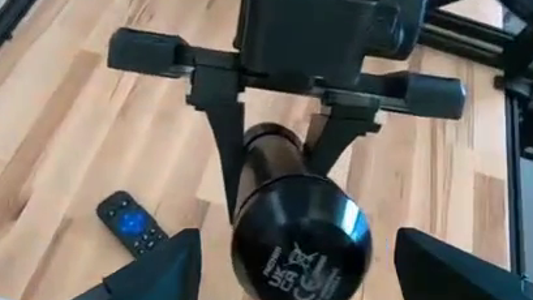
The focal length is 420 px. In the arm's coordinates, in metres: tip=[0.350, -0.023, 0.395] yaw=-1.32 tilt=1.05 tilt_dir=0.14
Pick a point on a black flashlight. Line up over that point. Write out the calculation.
Black flashlight: pixel (293, 232)
Where the gripper would land: (286, 280)
Error right in the picture ≈ 0.001 m
Error up in the picture ≈ 0.010 m
Picture right, in the arm's axes = (cos(yaw), sin(yaw)) = (cos(-1.32), sin(-1.32)) = (0.248, -0.969)
Picture up, in the arm's axes = (-sin(yaw), cos(yaw)) = (0.969, 0.248)
Move = error right × picture right + error up × picture up = 0.001 × (0.248, -0.969) + 0.010 × (0.969, 0.248) = (0.010, 0.002) m
Goal = tip + move = (0.350, -0.023) + (0.010, 0.002) = (0.360, -0.021) m
Distance to move = √(0.010² + 0.002²) = 0.010 m
Lined up before moving (within 0.02 m)? 0.010 < 0.02, so yes
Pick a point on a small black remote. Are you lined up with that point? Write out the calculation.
Small black remote: pixel (130, 222)
Where the gripper would land: (286, 280)
Error right in the picture ≈ -0.099 m
Error up in the picture ≈ 0.200 m
Picture right, in the arm's axes = (cos(yaw), sin(yaw)) = (cos(-1.32), sin(-1.32)) = (0.248, -0.969)
Picture up, in the arm's axes = (-sin(yaw), cos(yaw)) = (0.969, 0.248)
Move = error right × picture right + error up × picture up = -0.099 × (0.248, -0.969) + 0.200 × (0.969, 0.248) = (0.169, 0.146) m
Goal = tip + move = (0.350, -0.023) + (0.169, 0.146) = (0.519, 0.123) m
Distance to move = √(0.169² + 0.146²) = 0.223 m
Lined up (within 0.02 m)? 0.223 ≥ 0.02, so no
